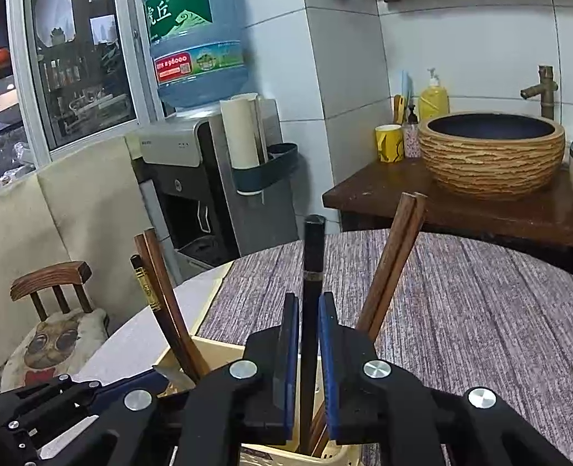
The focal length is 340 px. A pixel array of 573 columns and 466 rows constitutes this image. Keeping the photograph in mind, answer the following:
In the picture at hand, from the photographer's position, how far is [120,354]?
44.8 centimetres

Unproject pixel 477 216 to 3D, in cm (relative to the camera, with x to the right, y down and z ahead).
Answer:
(38.3, -3.0, 61.1)

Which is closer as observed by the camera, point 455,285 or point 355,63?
point 455,285

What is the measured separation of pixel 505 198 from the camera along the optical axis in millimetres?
623

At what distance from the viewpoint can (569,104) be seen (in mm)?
683

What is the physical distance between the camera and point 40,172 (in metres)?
0.752

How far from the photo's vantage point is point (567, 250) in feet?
1.713

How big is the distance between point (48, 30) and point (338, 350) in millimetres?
1151

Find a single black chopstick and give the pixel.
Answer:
[311,279]

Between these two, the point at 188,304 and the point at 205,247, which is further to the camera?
the point at 205,247

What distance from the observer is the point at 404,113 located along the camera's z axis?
100.7 centimetres

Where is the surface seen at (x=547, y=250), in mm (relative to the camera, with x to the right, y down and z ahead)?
(531, 43, 548)

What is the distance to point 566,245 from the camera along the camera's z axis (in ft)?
1.631

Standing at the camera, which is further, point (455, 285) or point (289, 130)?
point (289, 130)

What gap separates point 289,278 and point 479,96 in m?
0.831

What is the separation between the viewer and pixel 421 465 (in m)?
0.047

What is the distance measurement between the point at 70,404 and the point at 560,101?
1.173 m

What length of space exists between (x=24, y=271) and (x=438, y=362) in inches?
39.21
